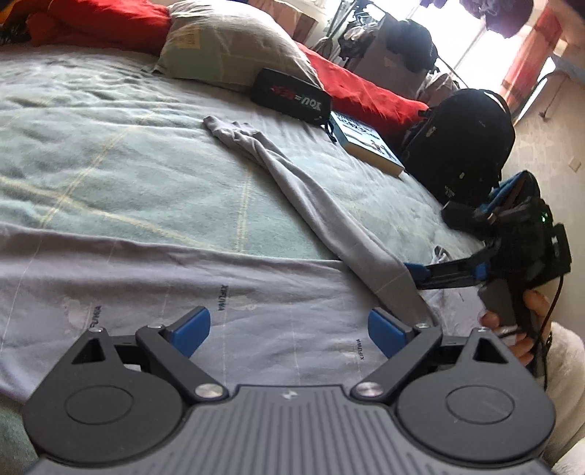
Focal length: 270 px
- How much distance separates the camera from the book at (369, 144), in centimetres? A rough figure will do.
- ~66 cm
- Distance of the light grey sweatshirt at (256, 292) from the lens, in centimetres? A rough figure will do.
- ~20 cm
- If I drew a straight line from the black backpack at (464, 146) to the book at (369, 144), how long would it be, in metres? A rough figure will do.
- ~0.36 m
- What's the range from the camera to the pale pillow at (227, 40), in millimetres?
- ~493 mm
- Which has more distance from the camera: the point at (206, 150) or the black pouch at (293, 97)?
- the black pouch at (293, 97)
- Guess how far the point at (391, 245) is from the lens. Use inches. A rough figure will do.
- ~15 in
